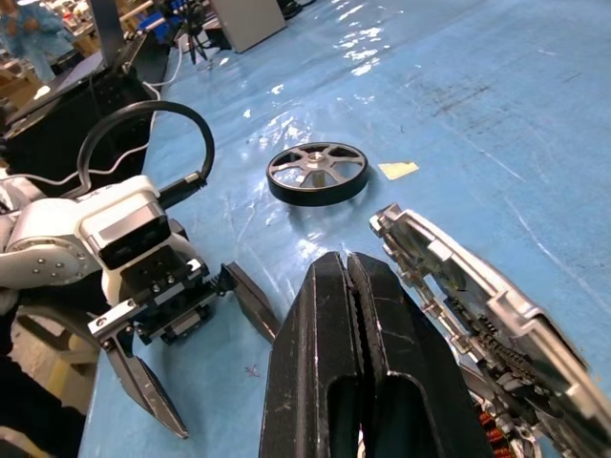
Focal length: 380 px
How much distance separates the camera from the spot at (340, 325)?
=> 68 mm
How much distance separates the camera from the spot at (377, 228)?
=> 126 mm
How much distance separates the camera from the spot at (17, 132)?
=> 783 mm
How much distance separates the camera from the spot at (55, 263)?
=> 241 mm
How much distance separates the camera from the spot at (321, 146)?
=> 329 mm
How much distance separates the camera from the spot at (283, 326)?
=> 77 mm
Give the depth of the spot at (407, 343) relative to the camera.
=> 63 mm
Determine the distance from the spot at (340, 325) to the spot at (321, 146).
=> 277 mm
